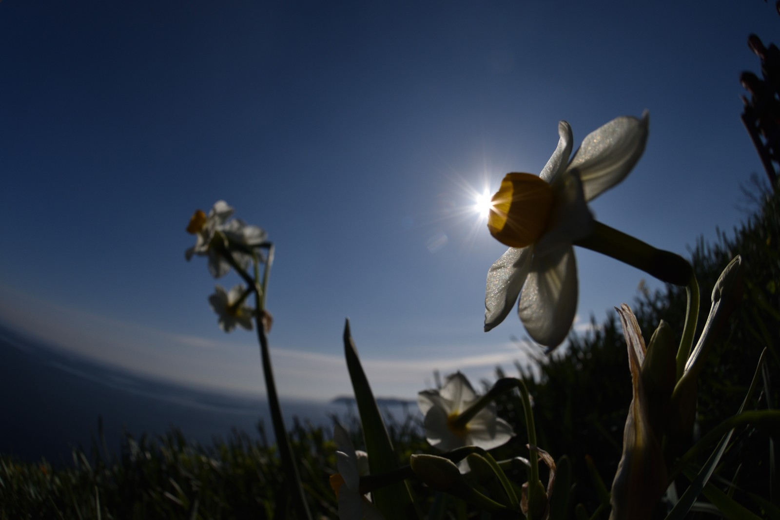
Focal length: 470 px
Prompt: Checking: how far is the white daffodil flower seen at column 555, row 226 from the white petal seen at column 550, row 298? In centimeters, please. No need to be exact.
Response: The distance is about 1 cm.

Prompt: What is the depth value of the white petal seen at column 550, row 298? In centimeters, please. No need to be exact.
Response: Roughly 7 cm from the viewpoint.

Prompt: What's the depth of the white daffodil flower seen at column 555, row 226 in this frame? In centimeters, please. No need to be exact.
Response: 7 cm, roughly.

